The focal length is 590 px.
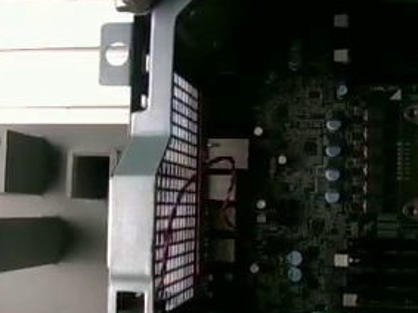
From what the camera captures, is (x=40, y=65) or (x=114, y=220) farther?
(x=40, y=65)

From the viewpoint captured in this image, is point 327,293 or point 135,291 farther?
point 327,293

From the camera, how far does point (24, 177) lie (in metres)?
0.368

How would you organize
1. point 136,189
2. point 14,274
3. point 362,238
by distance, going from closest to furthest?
1. point 136,189
2. point 362,238
3. point 14,274

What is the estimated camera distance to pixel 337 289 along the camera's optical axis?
0.323 m

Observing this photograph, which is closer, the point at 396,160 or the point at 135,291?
the point at 135,291

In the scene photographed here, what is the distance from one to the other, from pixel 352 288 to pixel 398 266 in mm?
29

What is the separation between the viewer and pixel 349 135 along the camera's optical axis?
331mm

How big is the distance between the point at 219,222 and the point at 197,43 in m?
0.105

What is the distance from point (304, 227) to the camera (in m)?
0.334

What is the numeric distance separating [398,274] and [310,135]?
9.3cm

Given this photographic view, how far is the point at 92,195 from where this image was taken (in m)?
0.357

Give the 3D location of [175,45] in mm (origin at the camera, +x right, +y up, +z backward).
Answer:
(-12, 42, -223)

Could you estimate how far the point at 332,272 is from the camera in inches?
12.83

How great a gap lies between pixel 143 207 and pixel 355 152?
166mm

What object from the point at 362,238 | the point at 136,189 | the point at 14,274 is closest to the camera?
the point at 136,189

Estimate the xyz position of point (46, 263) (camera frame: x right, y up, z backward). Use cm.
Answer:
(-10.0, -6.6, -36.9)

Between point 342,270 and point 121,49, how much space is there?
175 millimetres

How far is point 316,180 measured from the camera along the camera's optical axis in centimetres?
33.4

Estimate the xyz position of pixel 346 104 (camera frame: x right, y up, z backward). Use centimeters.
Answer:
(7.9, 3.0, -33.3)

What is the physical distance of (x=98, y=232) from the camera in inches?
14.74

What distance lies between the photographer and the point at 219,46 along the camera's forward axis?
0.303 m

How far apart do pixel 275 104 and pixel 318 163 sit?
0.043m
